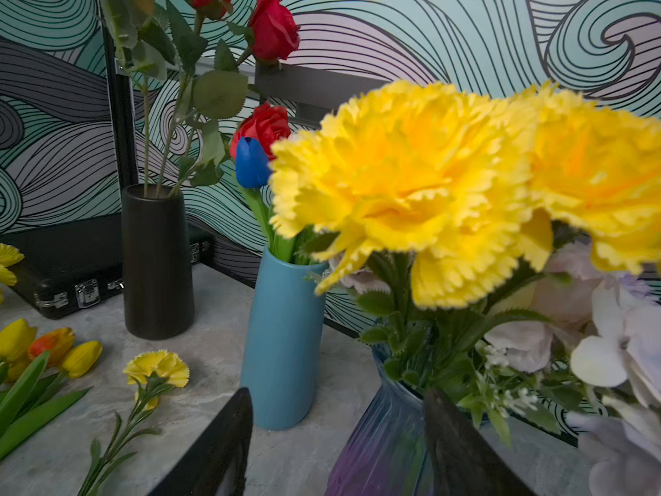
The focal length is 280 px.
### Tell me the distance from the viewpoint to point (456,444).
around 7.1 centimeters

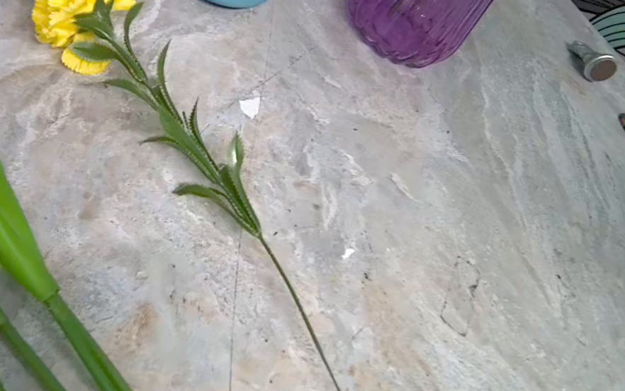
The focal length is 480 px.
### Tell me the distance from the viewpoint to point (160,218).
around 26.0 centimeters

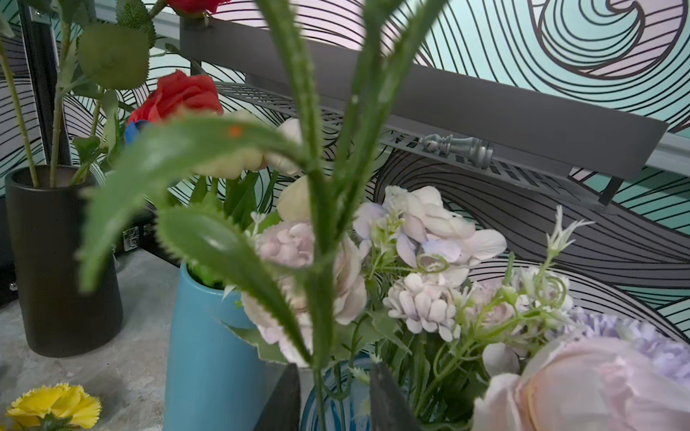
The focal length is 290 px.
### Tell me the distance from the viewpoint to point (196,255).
around 6.2 centimeters

